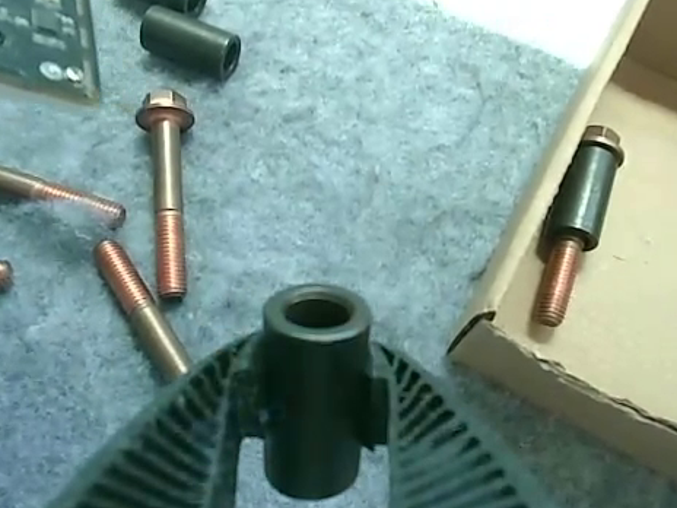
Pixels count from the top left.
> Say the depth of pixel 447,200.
24.0 cm
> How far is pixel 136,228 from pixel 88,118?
4.9 cm
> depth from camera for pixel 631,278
23.1 cm
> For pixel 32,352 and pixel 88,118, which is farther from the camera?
Pixel 88,118
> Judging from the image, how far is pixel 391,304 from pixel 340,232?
3.1 cm
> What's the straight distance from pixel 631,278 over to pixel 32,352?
20.2 cm
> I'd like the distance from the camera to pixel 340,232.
23.3 cm
